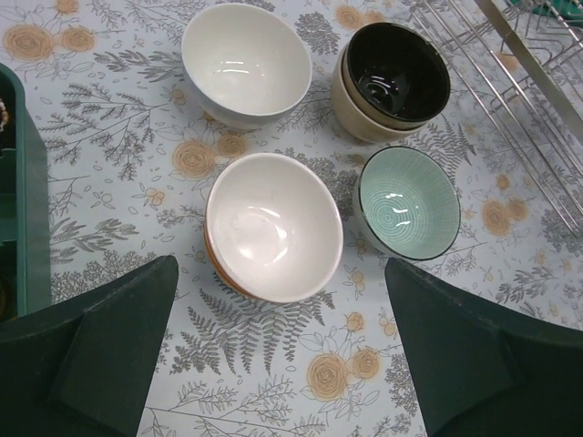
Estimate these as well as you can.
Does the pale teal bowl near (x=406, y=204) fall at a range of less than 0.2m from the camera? no
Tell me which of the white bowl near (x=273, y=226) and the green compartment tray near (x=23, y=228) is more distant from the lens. the white bowl
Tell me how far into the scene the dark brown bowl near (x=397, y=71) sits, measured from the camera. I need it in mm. The dark brown bowl near (x=397, y=71) sits about 382mm away.
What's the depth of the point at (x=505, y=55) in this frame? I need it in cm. Somewhere near 53.2cm.
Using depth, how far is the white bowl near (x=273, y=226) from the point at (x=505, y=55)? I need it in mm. Close to 477mm.
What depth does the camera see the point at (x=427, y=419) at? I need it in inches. It's roughly 4.2in from the lens.
